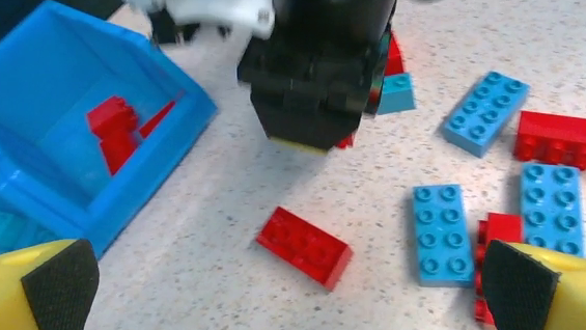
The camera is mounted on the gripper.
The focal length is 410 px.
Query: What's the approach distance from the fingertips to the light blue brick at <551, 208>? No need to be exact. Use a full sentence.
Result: The remaining forward travel before the fingers are even with the light blue brick at <551, 208> is 5 in.
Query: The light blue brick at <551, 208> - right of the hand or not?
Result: yes
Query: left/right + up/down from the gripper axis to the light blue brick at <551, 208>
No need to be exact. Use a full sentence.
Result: The in-plane displacement from the gripper axis to the light blue brick at <551, 208> amounts to 6 in right and 4 in down.
